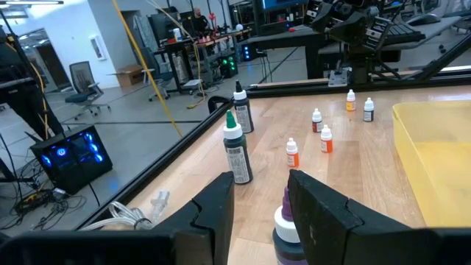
> What forward distance along the gripper's axis separates the fingertips from the purple bottle at pixel (288, 249)?
About 0.067 m.
> Gripper needs to go left or right to reach the purple bottle at pixel (288, 249)?
Right.
> quick one: wrist camera frame, up or down for the fingers to point at the purple bottle at pixel (288, 249)
Down.
